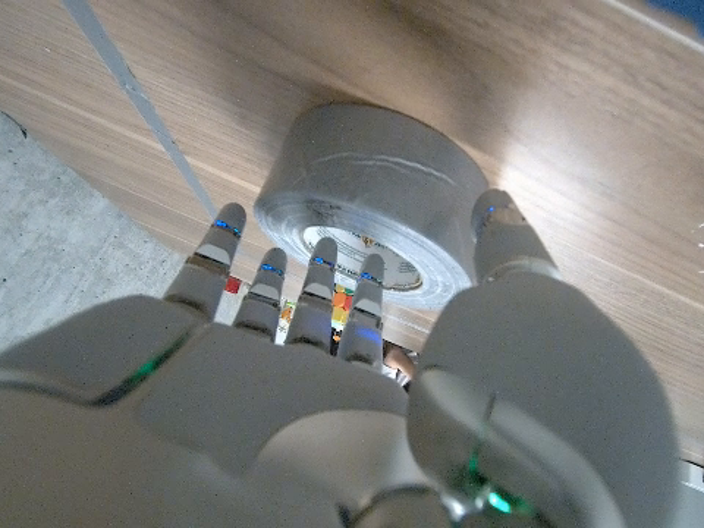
depth of pixel x=671, y=57 (centimeters): 9.5
distance the tape at x=368, y=182 to pixel x=38, y=94 (centimeters): 32.8
nearer to lens (pixel x=72, y=71 / the tape at x=368, y=182): tape at x=368, y=182
